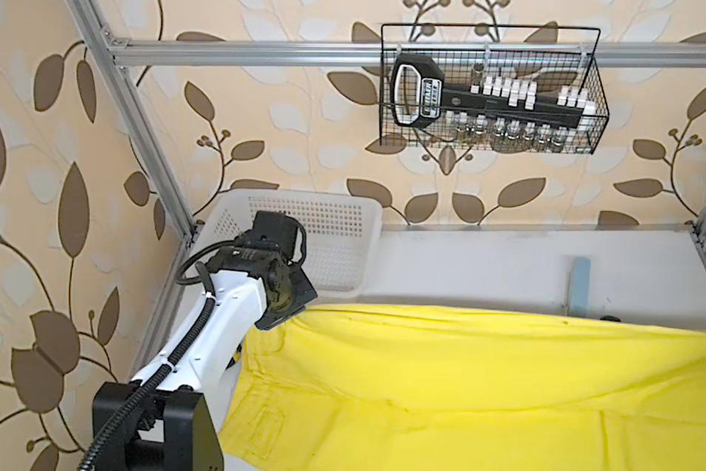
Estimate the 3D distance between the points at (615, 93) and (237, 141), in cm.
73.3
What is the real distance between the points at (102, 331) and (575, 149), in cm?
87.8
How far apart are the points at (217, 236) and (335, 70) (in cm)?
41.1
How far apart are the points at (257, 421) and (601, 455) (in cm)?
58.1
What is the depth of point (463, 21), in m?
0.901
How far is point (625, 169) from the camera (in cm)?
113.8
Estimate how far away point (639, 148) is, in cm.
110.3
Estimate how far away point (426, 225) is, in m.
1.264
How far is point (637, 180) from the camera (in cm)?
116.7
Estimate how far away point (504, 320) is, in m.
0.847
